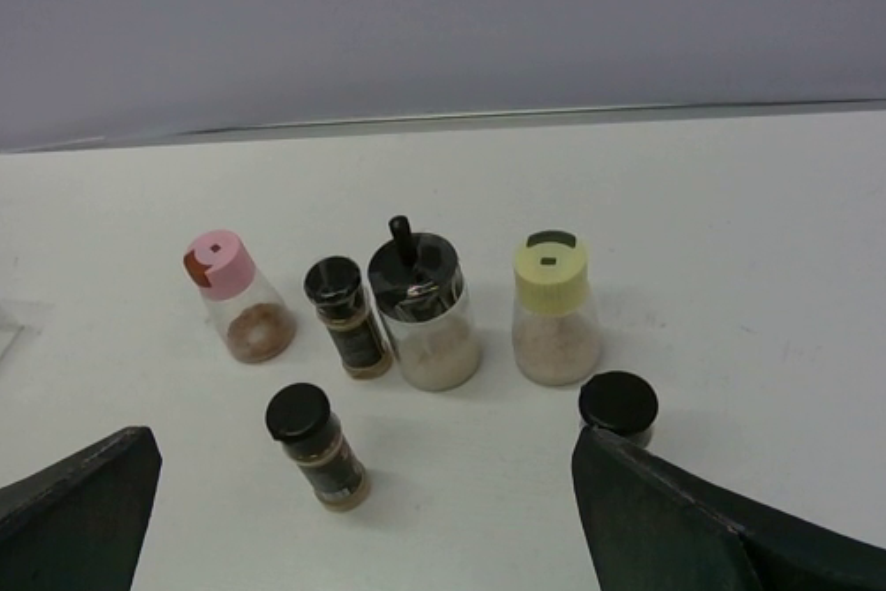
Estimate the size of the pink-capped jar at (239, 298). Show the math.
True span ≈ 11.6 cm
Endpoints: (203, 235), (273, 356)
Span in pixels = sqrt((273 - 203)^2 + (356 - 235)^2) = 140 px
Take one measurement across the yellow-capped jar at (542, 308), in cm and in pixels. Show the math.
True span ≈ 5.2 cm
Endpoints: (514, 308), (593, 308)
Span in pixels = 593 - 514 = 79 px
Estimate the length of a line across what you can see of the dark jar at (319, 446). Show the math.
True span ≈ 3.2 cm
Endpoints: (295, 459), (342, 435)
Span in pixels = sqrt((342 - 295)^2 + (459 - 435)^2) = 53 px
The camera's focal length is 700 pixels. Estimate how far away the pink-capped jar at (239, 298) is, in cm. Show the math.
Distance from the camera = focal length * true span / span in pixels = 700 * 11.6 / 140 = 58.0 cm
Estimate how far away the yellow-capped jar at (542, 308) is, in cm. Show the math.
Distance from the camera = focal length * true span / span in pixels = 700 * 5.2 / 79 = 46.1 cm
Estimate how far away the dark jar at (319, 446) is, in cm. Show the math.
Distance from the camera = focal length * true span / span in pixels = 700 * 3.2 / 53 = 42.3 cm
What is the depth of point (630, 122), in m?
0.65
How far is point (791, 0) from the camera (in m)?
0.57
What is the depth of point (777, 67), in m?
0.62
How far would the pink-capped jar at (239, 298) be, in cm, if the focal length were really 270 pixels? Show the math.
Distance from the camera = focal length * true span / span in pixels = 270 * 11.6 / 140 = 22.4 cm
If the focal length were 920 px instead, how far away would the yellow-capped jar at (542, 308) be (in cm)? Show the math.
Distance from the camera = focal length * true span / span in pixels = 920 * 5.2 / 79 = 60.6 cm
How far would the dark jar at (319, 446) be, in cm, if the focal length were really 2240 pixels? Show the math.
Distance from the camera = focal length * true span / span in pixels = 2240 * 3.2 / 53 = 135.2 cm
